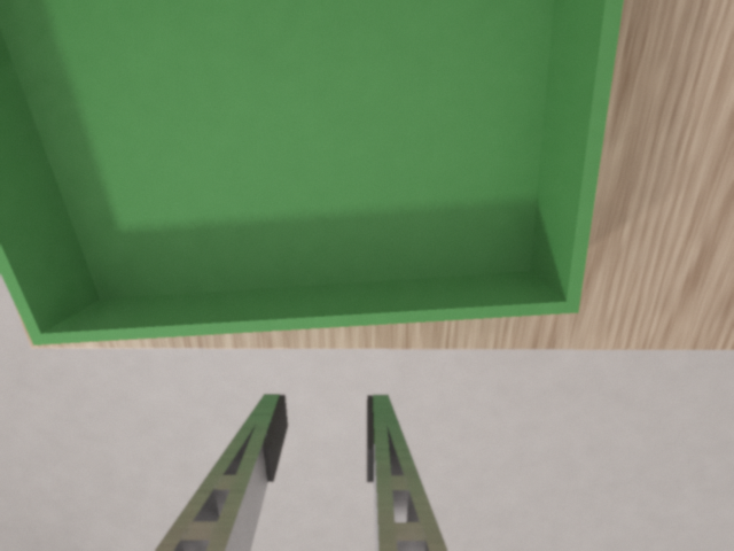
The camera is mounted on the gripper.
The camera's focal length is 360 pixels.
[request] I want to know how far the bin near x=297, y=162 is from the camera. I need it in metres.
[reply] 0.216m.
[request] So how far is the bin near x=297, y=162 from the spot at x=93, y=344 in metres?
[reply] 0.207m.
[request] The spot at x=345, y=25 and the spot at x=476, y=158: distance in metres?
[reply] 0.102m.
